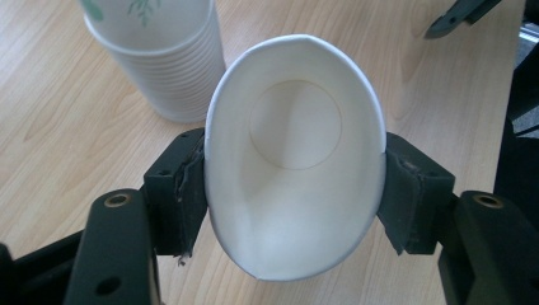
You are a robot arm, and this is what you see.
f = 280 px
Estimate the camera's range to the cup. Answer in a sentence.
By my estimate, the cup is 153 millimetres from the camera.
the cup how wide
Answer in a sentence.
The breadth of the cup is about 61 millimetres.
